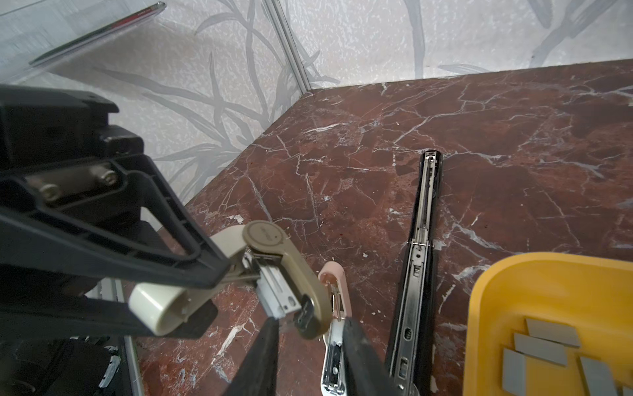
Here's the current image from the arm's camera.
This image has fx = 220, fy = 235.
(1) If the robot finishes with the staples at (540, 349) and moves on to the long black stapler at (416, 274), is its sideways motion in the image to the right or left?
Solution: Left.
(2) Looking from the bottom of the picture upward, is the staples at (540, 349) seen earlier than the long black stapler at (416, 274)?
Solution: Yes.
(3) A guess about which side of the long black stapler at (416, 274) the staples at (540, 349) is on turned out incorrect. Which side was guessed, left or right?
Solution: Left.
